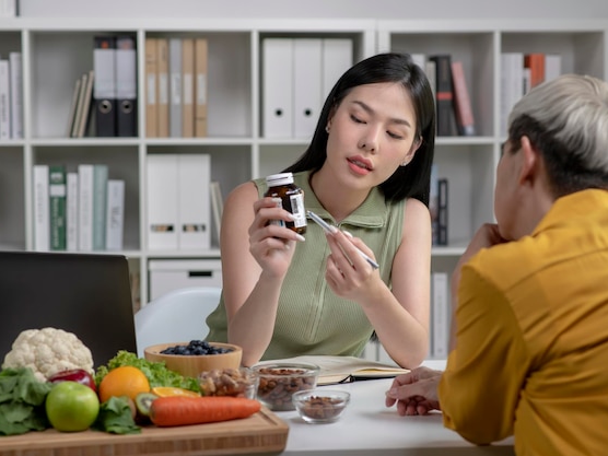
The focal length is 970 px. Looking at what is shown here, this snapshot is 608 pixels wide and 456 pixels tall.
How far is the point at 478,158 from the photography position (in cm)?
400

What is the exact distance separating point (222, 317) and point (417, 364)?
49 centimetres

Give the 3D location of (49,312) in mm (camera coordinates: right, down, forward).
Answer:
(-448, 148, 1722)

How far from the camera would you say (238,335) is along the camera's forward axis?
2.00 meters

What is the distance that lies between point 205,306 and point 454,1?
2.07 metres

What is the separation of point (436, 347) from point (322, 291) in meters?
1.77

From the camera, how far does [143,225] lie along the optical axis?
3.70 meters

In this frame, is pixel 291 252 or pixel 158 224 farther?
pixel 158 224

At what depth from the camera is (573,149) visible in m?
1.35

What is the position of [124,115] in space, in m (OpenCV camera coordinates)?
(-0.69, -0.43, 3.73)

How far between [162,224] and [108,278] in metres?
2.04

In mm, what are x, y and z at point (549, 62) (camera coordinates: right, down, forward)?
(977, -657, 3870)

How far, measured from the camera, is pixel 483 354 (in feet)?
4.30

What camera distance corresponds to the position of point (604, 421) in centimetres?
131

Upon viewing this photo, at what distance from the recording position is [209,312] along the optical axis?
2.48m

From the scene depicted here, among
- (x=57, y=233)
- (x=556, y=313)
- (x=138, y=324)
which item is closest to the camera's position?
(x=556, y=313)

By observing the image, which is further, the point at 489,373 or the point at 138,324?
the point at 138,324

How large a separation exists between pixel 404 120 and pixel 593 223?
86 cm

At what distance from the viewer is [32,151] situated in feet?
12.2

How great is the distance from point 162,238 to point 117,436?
244 centimetres

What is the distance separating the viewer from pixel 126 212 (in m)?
4.01

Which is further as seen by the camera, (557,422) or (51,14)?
(51,14)

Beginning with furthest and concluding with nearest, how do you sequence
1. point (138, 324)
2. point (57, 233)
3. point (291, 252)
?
point (57, 233), point (138, 324), point (291, 252)
